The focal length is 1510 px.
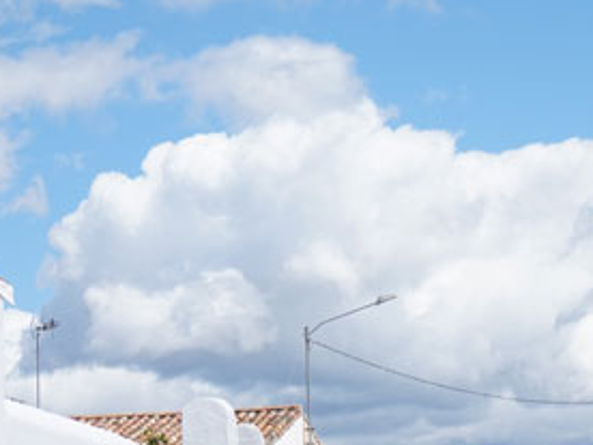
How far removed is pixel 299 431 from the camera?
3631 cm

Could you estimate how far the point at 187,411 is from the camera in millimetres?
16428

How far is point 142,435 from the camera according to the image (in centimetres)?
3521

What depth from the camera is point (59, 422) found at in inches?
384

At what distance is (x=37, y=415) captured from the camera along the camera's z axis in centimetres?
922
